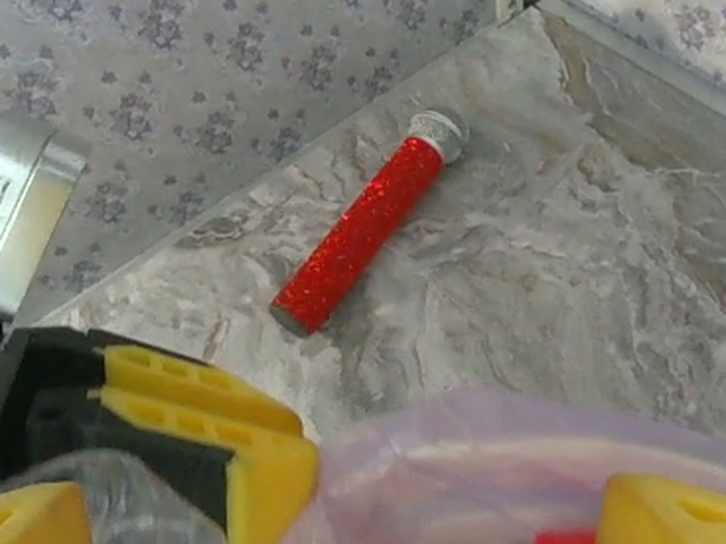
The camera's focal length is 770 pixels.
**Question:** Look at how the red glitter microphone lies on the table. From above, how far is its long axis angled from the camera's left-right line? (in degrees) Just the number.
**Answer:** 51

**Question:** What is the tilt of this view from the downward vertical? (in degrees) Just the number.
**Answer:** 35

